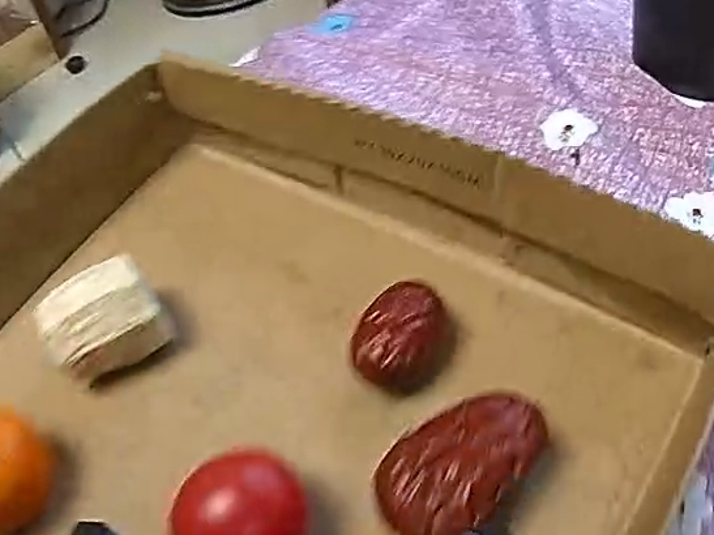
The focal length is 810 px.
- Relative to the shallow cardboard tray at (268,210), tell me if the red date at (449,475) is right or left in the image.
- Right.
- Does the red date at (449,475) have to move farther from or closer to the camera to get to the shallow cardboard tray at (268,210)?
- Farther.
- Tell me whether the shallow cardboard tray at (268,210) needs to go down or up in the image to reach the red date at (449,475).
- Down.
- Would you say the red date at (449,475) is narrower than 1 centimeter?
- Nope.
